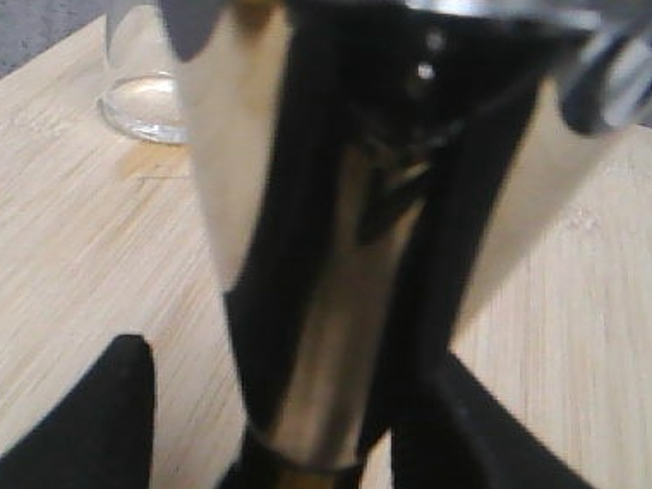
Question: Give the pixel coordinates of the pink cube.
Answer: Not in frame

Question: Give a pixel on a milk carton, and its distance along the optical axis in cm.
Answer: Not found

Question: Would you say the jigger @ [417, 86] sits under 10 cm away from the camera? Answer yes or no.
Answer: Yes

